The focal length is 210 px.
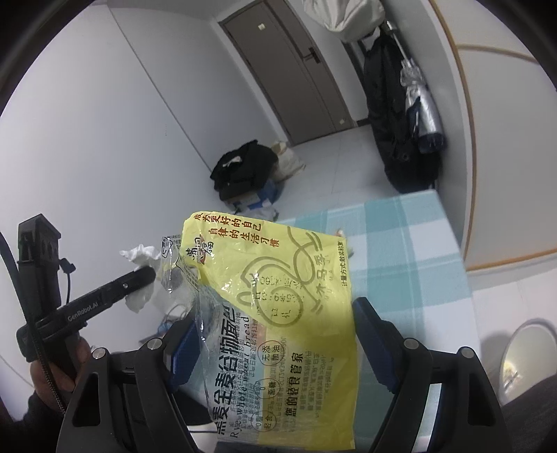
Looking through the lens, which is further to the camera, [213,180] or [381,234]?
[213,180]

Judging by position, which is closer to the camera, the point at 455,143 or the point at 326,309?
the point at 326,309

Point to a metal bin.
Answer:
[522, 358]

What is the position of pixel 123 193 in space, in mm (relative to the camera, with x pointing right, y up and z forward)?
(-812, 242, 844)

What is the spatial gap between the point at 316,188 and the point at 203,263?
4.649 feet

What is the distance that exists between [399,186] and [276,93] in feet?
7.40

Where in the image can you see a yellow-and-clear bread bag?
(278, 313)

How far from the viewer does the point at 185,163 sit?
1.22 meters

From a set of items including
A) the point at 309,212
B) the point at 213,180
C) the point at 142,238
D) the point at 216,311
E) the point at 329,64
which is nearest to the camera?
the point at 216,311

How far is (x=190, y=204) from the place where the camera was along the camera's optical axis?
48.62 inches

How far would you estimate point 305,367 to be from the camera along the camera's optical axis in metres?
0.09

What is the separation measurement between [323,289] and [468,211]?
450 mm

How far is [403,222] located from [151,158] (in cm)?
126.0

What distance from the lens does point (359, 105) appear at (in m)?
1.93

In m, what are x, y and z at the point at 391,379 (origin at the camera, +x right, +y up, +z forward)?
(0.040, -0.051, 0.061)

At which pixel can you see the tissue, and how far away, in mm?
(141, 253), 187 mm

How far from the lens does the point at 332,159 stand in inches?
66.43

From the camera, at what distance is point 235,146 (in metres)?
1.70

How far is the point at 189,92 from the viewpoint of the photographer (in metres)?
1.25

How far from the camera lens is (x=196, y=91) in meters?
1.31
